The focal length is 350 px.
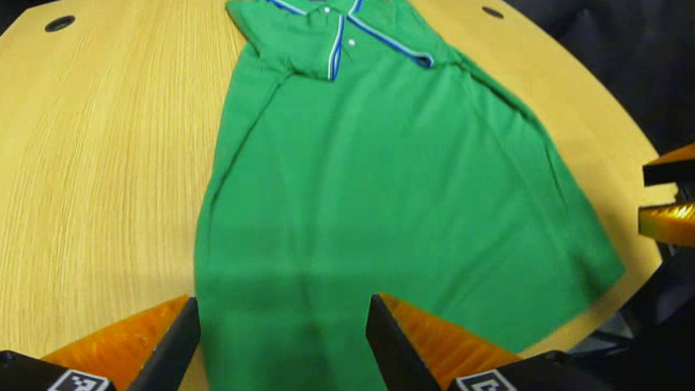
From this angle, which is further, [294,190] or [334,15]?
[334,15]

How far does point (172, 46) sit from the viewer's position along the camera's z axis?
0.323m

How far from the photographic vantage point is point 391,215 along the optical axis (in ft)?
0.815

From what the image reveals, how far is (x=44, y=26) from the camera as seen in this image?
12.24 inches

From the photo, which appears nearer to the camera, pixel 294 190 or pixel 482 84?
pixel 294 190

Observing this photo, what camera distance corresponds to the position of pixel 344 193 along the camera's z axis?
0.251 m

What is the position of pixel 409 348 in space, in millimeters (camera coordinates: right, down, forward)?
(23, 60, 106)

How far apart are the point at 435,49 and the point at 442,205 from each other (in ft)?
0.835

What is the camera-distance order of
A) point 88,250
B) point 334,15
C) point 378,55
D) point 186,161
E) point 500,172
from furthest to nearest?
1. point 334,15
2. point 378,55
3. point 500,172
4. point 186,161
5. point 88,250

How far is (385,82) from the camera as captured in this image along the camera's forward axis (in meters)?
0.337

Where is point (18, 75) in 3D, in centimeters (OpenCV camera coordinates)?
(-40.2, -16.5, 24.7)

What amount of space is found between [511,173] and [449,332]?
22.8cm

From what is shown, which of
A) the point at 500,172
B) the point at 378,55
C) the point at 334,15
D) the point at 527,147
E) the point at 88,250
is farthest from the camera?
the point at 334,15

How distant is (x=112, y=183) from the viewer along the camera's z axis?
8.48 inches

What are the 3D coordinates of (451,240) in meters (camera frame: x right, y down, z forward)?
(0.078, 0.039, 0.245)

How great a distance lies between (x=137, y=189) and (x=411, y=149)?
227 millimetres

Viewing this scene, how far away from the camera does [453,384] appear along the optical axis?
7.8cm

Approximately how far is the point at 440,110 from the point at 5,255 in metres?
0.417

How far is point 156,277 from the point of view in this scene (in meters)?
0.189

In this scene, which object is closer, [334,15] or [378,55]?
[378,55]

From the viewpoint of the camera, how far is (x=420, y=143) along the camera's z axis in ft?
0.969

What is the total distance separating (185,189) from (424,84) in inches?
10.68

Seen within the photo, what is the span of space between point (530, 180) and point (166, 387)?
328mm
